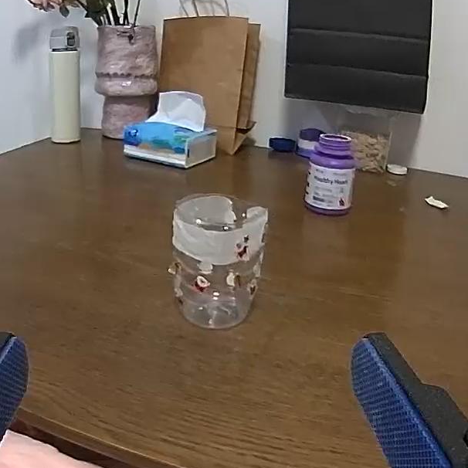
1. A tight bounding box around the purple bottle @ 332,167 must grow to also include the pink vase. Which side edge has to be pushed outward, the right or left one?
Left
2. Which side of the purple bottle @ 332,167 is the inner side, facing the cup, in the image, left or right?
Left
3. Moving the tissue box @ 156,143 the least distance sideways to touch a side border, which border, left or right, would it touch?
Left
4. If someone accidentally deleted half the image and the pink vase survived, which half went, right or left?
Right
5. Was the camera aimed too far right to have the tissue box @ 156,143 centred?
Yes
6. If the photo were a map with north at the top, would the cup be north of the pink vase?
No
